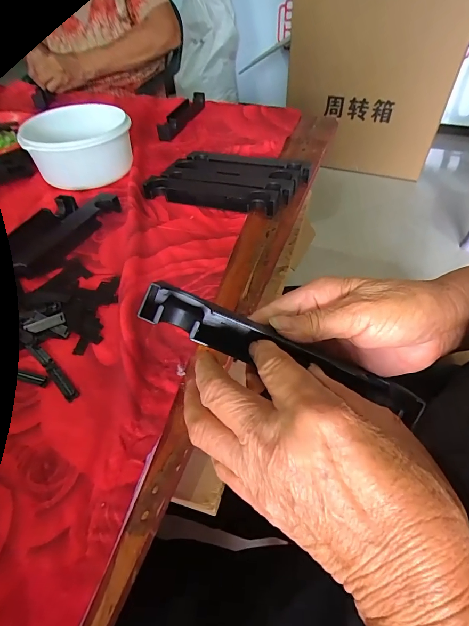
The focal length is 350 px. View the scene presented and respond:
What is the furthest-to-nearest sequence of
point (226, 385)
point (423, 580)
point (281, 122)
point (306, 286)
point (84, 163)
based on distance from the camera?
1. point (281, 122)
2. point (84, 163)
3. point (306, 286)
4. point (226, 385)
5. point (423, 580)

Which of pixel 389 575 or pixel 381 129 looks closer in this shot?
pixel 389 575

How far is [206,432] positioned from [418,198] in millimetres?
1507

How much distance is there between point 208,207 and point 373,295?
13.29 inches

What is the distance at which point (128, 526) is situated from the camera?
0.239 metres

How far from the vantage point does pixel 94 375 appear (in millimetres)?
319

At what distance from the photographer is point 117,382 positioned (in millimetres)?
310

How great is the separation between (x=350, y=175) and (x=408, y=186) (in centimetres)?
23.7

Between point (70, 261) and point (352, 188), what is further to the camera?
point (352, 188)

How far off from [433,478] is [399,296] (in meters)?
0.109

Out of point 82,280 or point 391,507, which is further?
point 82,280

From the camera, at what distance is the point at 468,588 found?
0.126m

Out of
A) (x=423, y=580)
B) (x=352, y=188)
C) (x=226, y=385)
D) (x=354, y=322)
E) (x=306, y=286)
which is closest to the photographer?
(x=423, y=580)

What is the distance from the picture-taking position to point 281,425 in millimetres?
160

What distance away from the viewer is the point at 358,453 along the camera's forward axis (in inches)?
5.77

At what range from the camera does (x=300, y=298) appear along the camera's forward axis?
0.807 ft

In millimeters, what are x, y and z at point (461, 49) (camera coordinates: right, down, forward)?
(867, -1007, 1334)

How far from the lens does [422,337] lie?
22.3 centimetres

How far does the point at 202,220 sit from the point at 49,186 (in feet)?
0.847

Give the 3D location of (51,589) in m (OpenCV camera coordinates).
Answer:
(-0.113, 0.170, 0.215)

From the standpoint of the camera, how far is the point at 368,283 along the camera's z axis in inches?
9.06

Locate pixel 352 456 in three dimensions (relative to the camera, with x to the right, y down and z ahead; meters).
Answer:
(0.049, 0.060, 0.146)

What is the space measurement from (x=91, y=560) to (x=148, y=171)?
53.2 cm
